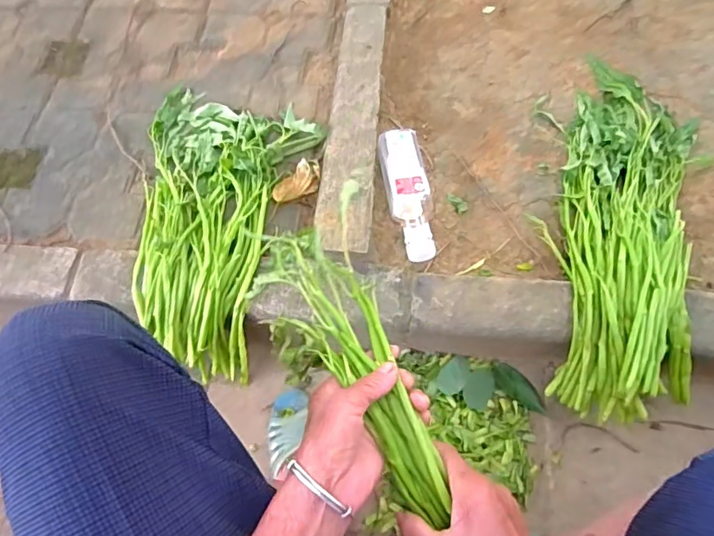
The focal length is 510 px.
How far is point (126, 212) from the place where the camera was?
819 mm

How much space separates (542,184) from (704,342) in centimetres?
30.7

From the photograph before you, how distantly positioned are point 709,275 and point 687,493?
0.431 m

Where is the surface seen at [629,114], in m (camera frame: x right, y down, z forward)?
(0.436, -0.246, 0.818)

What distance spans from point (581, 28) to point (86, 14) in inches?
37.63

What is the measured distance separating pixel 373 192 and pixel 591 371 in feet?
1.274

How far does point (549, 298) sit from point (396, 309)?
20.9cm

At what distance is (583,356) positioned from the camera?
2.156ft

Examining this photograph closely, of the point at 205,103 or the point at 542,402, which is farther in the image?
the point at 205,103

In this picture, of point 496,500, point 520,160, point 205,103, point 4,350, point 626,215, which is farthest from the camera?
point 205,103

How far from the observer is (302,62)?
93.4 cm

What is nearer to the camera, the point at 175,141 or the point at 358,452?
the point at 358,452

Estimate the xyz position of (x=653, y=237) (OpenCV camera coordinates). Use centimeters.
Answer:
(39.5, -4.1, 68.1)

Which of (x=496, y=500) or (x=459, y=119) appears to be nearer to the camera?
(x=496, y=500)

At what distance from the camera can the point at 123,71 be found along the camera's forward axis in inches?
37.22

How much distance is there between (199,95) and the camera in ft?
2.973

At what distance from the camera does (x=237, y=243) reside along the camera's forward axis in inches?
29.24

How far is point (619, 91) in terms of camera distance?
839 mm

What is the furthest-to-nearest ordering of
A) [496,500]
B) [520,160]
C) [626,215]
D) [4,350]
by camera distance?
[520,160], [626,215], [496,500], [4,350]

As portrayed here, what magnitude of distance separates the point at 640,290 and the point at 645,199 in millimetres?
171

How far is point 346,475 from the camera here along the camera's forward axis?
1.111ft

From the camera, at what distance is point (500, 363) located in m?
0.779

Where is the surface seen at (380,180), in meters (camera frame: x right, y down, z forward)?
(0.037, -0.136, 0.797)
